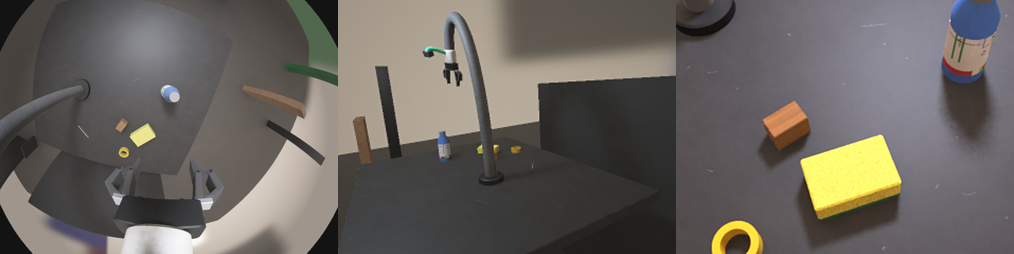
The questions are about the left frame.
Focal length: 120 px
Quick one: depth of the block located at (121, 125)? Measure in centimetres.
The block located at (121, 125) sits about 43.7 cm away.

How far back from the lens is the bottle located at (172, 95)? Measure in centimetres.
It's 32.1 cm away.

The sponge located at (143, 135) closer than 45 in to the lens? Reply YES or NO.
YES

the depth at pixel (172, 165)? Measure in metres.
I'd say 0.619 m.

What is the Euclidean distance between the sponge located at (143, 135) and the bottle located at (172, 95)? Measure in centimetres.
Around 22.3 cm.

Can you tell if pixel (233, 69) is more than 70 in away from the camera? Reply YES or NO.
NO

